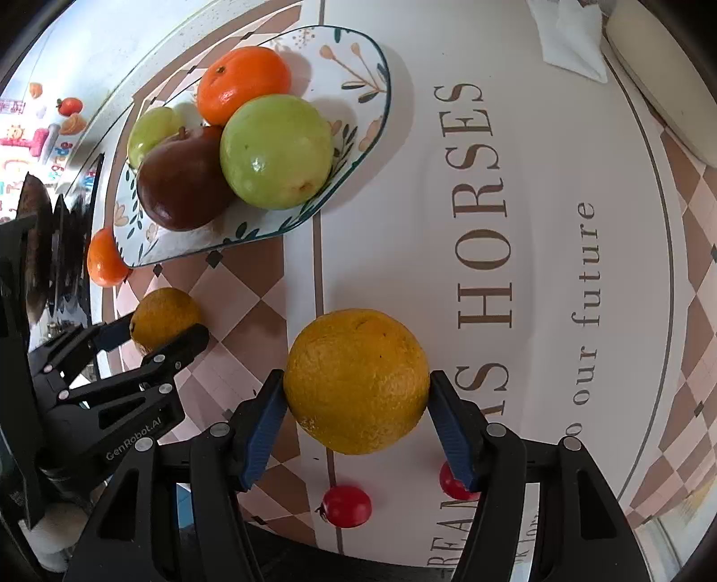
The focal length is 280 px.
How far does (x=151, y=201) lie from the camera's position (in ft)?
0.36

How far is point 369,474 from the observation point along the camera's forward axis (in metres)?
0.15

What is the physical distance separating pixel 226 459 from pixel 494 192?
0.15 meters

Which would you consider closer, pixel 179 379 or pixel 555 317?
pixel 555 317

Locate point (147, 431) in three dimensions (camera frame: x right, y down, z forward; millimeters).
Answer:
(-89, 54, 83)

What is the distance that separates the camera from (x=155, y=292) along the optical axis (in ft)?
0.49

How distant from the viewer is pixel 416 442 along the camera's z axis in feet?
0.46

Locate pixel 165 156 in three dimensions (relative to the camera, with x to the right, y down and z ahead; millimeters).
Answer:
(-102, -79, 104)

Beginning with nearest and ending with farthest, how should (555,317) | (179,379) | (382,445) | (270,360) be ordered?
(382,445) < (555,317) < (270,360) < (179,379)

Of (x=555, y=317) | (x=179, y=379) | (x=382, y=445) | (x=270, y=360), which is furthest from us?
(x=179, y=379)

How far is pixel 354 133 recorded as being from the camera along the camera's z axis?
12.3 centimetres

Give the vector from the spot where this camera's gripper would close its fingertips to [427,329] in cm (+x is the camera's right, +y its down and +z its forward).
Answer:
(3.4, -2.4, 0.6)

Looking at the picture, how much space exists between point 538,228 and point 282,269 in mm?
143

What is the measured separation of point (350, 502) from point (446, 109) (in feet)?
0.78

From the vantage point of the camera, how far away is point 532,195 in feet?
0.37

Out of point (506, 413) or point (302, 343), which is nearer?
point (302, 343)

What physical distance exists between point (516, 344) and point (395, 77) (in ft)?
0.55

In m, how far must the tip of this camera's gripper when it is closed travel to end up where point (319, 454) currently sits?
0.07

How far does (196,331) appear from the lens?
6.02 inches

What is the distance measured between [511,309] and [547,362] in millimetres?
36

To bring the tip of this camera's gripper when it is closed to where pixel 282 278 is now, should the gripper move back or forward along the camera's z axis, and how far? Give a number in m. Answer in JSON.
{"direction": "forward", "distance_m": 0.029}

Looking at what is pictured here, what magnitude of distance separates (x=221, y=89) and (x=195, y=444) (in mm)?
169

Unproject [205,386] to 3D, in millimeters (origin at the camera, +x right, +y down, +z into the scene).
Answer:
(-120, 65, 189)

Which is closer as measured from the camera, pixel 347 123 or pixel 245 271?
pixel 347 123

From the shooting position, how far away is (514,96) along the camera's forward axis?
105 millimetres

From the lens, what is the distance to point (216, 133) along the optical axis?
0.382ft

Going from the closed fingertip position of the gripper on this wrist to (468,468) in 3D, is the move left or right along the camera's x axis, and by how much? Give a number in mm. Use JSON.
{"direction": "right", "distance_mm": 29}
